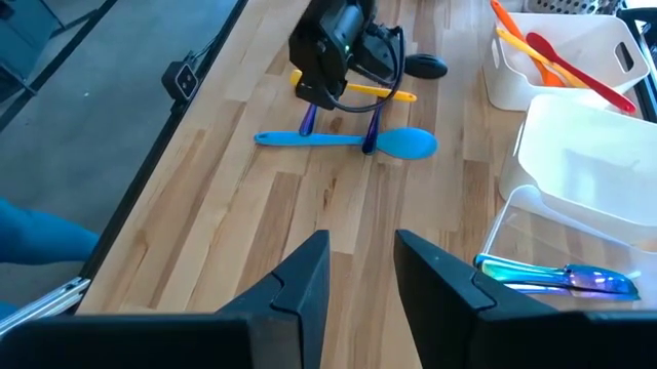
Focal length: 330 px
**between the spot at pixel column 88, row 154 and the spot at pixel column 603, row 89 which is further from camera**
the spot at pixel column 88, row 154

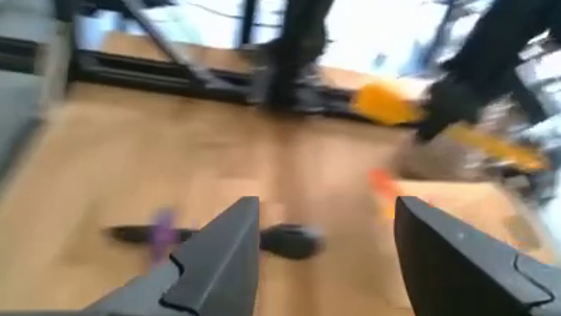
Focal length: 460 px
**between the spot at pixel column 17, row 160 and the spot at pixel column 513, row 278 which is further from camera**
the spot at pixel column 17, row 160

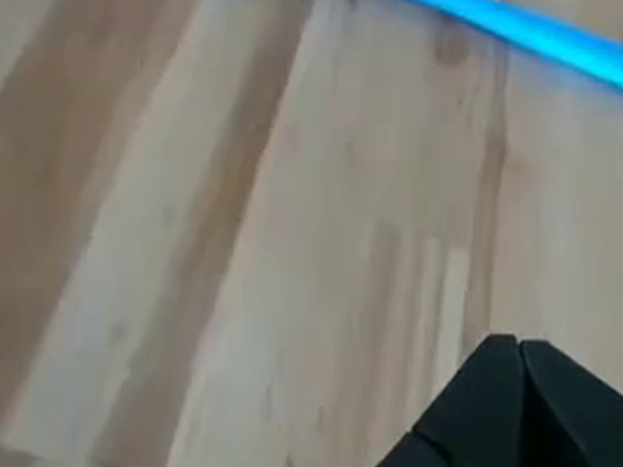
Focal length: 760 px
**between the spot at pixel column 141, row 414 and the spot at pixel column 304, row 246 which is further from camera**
the spot at pixel column 304, row 246

